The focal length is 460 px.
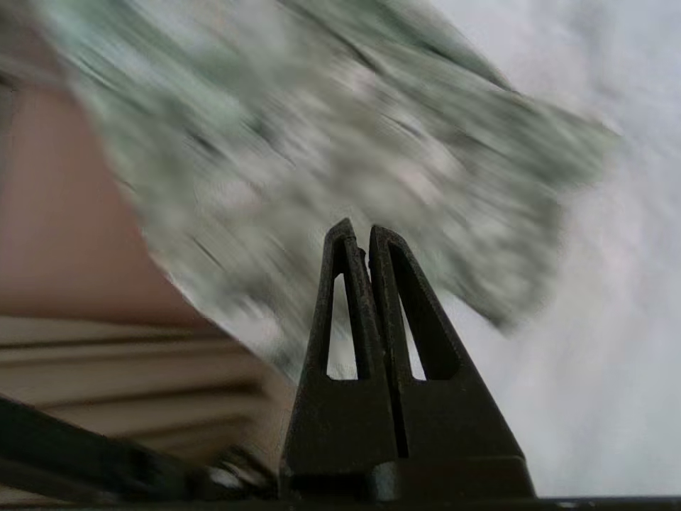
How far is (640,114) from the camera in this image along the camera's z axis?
0.611 meters

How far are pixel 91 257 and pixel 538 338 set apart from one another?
1.469 meters

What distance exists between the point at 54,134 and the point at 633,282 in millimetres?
1561

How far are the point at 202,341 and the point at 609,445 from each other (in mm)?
1576

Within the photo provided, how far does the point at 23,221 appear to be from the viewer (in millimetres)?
1391

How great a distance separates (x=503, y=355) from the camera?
0.689 meters

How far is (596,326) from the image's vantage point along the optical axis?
0.600m

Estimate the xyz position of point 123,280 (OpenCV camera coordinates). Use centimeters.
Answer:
(-80.2, 9.3, 165.2)

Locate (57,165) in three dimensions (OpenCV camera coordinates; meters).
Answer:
(-0.902, -0.288, 1.417)

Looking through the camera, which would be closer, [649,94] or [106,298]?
[649,94]

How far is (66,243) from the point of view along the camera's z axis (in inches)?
58.62

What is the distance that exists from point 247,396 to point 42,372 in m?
0.833

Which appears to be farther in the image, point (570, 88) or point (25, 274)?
point (25, 274)

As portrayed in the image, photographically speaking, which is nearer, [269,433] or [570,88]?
[570,88]

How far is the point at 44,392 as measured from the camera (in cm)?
140.1

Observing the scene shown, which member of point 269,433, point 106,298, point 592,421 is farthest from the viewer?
point 269,433

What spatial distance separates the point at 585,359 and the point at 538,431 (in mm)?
126

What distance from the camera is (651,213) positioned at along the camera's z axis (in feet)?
1.906

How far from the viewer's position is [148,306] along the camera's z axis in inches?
68.70

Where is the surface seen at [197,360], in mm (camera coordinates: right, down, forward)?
(-582, 427, 1829)

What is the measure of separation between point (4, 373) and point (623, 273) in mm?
1596

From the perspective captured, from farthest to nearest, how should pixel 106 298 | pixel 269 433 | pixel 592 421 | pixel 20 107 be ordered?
pixel 269 433 > pixel 106 298 > pixel 20 107 > pixel 592 421

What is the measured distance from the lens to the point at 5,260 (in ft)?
4.531
